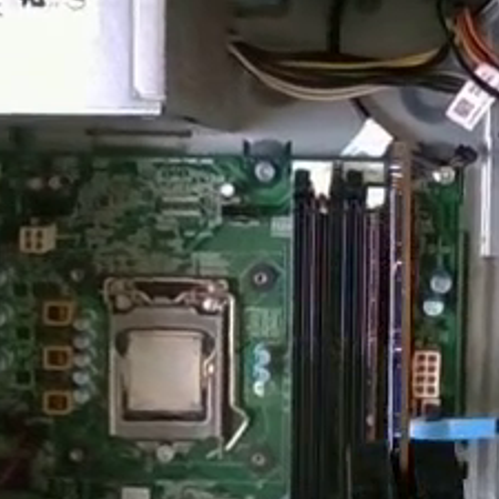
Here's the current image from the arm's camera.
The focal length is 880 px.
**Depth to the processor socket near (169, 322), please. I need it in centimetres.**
35.4

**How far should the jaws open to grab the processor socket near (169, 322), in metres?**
0.049

